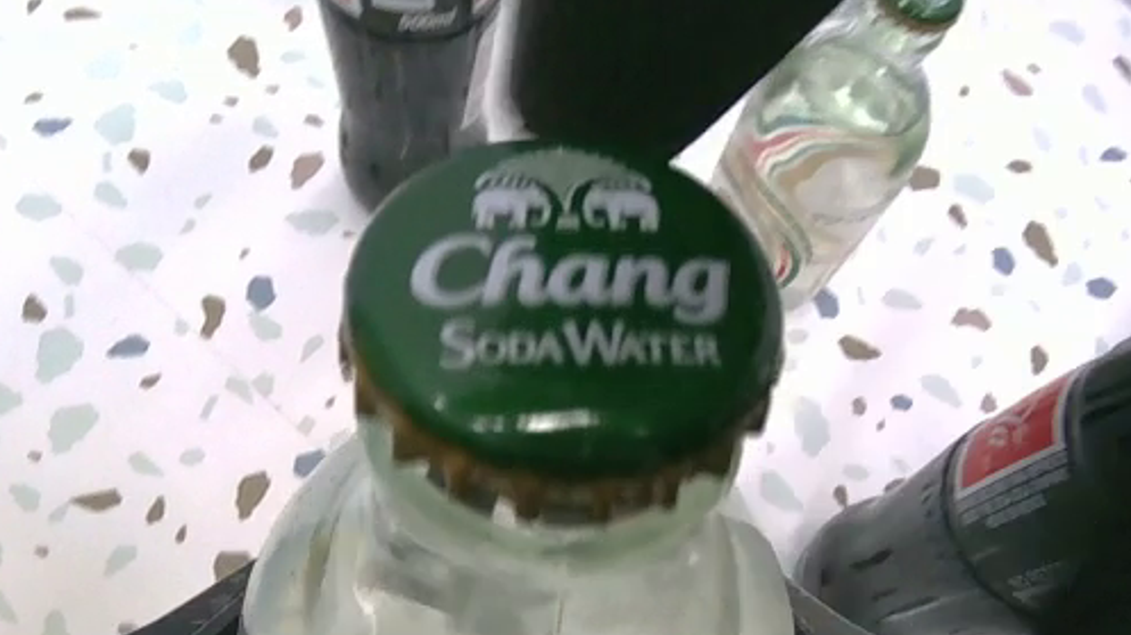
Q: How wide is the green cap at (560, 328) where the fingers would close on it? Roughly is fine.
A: ~29 mm
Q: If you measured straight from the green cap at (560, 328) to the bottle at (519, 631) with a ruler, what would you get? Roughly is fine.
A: ~35 mm
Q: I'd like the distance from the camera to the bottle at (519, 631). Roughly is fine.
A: ~81 mm
